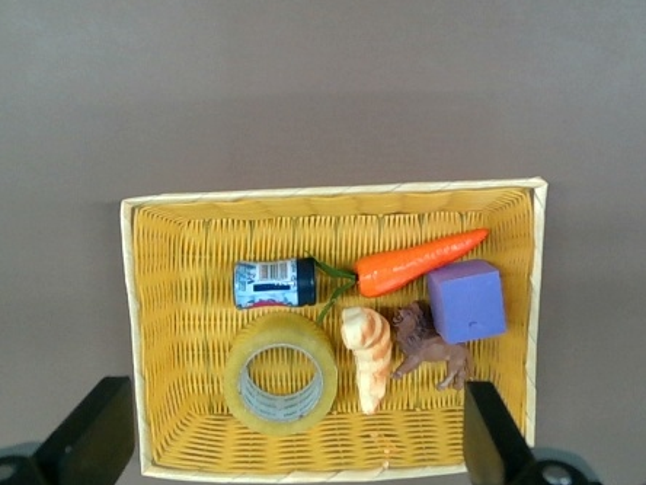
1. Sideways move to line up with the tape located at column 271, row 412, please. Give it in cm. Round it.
6 cm left
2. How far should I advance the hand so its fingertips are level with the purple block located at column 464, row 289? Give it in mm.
359 mm
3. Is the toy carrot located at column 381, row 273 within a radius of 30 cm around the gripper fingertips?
no
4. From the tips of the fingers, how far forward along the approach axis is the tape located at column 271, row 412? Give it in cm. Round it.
38 cm
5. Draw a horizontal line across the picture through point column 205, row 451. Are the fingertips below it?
no
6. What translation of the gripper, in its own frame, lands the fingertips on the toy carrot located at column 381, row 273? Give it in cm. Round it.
5 cm right, then 7 cm down, then 38 cm forward
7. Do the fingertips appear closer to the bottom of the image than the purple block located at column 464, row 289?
yes
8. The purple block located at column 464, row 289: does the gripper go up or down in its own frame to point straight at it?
down
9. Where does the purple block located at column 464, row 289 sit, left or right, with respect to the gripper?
right
